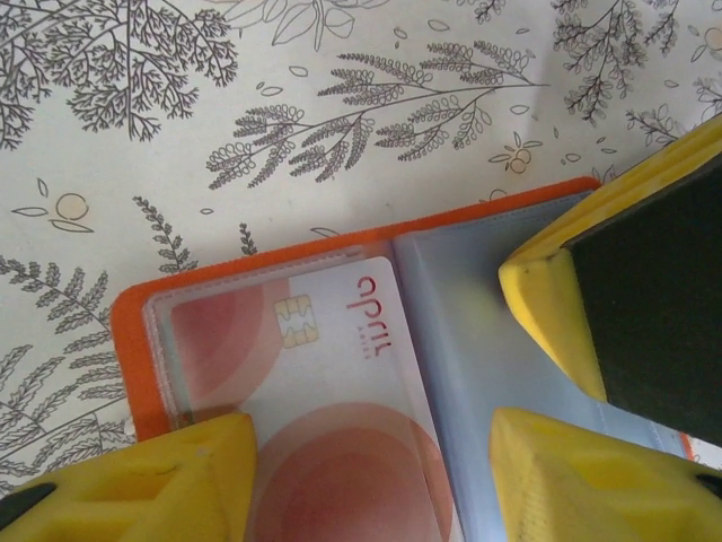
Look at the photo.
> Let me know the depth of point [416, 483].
10.8 cm
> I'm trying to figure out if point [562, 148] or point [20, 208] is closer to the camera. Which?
point [20, 208]
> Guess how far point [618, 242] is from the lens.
7.7 cm
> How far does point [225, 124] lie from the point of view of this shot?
12.3 cm
